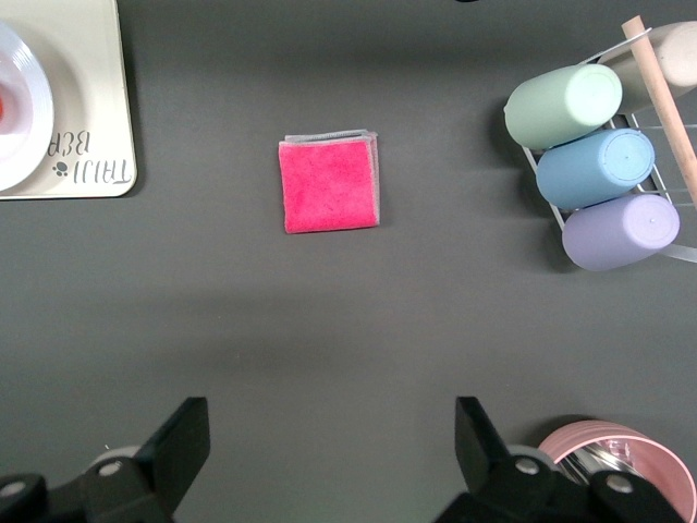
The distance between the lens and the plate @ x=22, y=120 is 54 cm.
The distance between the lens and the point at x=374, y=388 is 60 cm.
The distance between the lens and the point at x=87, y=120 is 55 cm.
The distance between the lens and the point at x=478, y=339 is 58 cm.
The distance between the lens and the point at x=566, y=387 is 59 cm.
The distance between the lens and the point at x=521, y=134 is 46 cm.
